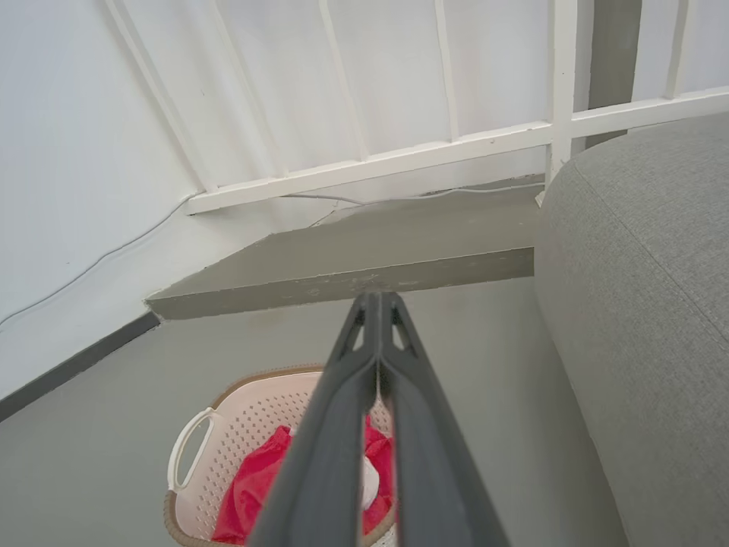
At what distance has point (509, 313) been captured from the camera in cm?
69.0

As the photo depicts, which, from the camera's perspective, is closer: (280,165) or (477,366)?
(477,366)

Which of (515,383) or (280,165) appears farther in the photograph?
(280,165)

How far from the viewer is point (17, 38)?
0.64 meters

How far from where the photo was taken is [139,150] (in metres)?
0.82

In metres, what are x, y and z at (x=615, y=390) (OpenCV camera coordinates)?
(0.210, 0.098, 0.306)

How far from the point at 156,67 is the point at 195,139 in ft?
0.53

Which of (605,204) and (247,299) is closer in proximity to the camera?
(605,204)

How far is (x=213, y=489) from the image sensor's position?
0.48 metres

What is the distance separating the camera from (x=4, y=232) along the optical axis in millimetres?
735

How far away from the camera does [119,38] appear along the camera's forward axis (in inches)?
28.80

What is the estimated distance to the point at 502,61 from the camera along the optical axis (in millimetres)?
775

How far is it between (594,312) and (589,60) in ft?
2.67

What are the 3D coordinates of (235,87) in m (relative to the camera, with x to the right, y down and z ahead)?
(-0.308, -0.443, 0.880)

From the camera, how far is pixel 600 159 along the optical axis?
1.347ft

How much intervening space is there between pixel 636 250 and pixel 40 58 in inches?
39.11

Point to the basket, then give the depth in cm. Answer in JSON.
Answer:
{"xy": [236, 425], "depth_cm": 54.3}

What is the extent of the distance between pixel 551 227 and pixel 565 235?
0.04 m
